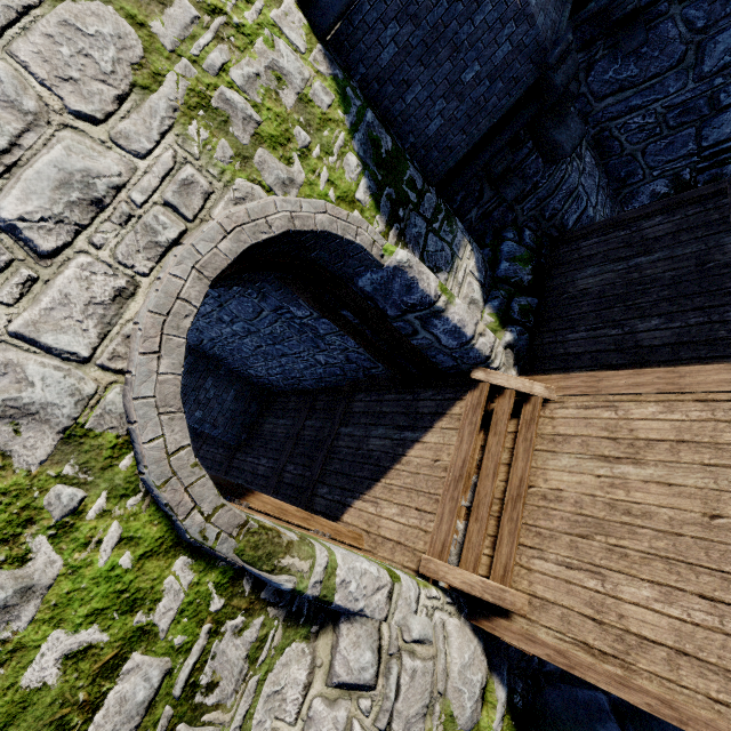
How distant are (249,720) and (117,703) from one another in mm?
1025

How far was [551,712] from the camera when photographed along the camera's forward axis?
13.1 ft

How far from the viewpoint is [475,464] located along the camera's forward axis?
5090 mm

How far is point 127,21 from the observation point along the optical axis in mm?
2623

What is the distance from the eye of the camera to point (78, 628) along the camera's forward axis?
7.11 feet

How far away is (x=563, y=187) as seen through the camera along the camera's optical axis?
20.5ft

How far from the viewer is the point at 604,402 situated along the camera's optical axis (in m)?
4.37

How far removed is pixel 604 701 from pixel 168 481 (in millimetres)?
5156

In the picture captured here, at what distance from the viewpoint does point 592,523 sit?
3.81m

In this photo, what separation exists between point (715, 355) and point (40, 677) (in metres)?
6.09

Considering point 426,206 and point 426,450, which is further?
point 426,450

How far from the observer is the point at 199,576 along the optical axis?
8.60 feet

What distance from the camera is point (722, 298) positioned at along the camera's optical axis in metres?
4.09

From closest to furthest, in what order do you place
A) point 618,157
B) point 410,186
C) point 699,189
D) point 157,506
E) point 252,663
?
point 157,506 → point 252,663 → point 410,186 → point 699,189 → point 618,157

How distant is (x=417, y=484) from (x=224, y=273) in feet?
11.6

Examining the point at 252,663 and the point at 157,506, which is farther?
the point at 252,663

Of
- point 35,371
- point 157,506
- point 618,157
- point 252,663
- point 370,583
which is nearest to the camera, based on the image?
point 35,371

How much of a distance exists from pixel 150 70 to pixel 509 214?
5361 millimetres

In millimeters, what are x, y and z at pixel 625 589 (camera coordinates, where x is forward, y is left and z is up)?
(3367, -2394, -2068)

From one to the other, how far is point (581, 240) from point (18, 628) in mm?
7556

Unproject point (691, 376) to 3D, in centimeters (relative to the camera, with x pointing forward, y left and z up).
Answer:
(387, -346, -11)

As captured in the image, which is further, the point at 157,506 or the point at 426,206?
the point at 426,206

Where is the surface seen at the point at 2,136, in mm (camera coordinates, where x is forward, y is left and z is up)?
(2133, 2116, 1336)
